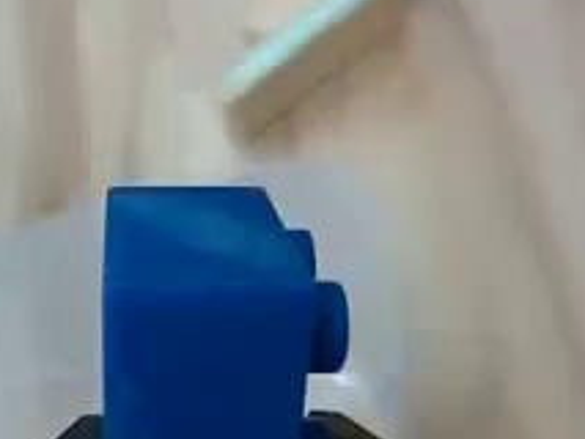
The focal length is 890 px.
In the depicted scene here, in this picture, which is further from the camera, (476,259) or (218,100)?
(218,100)

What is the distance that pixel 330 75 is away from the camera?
1.100 feet

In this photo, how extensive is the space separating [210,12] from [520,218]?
0.148 metres

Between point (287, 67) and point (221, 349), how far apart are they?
0.256 meters

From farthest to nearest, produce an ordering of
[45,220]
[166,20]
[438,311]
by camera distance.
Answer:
[166,20] > [45,220] > [438,311]

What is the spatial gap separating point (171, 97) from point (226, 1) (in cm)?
4.8

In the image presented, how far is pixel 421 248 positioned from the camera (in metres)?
0.294

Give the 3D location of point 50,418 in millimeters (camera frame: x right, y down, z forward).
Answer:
(-81, 67, 286)

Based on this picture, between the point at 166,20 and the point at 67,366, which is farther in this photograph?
the point at 166,20

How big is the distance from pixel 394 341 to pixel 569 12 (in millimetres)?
131

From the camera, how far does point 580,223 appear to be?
0.288 m

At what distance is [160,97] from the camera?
0.347m

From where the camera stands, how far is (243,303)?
0.082 m

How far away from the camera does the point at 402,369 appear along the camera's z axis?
0.905ft

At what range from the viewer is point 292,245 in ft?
0.289

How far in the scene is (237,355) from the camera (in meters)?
0.083

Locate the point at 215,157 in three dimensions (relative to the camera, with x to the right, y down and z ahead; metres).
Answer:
(-0.029, -0.022, 0.328)

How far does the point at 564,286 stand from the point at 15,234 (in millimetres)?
189

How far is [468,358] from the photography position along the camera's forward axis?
27.4cm

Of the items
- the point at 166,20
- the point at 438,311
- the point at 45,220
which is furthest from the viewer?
the point at 166,20

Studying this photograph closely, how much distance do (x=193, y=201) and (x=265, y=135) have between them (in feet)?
0.776

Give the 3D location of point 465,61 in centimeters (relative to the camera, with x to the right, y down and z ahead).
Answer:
(5.6, -5.3, 32.6)

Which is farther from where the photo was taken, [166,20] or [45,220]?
[166,20]
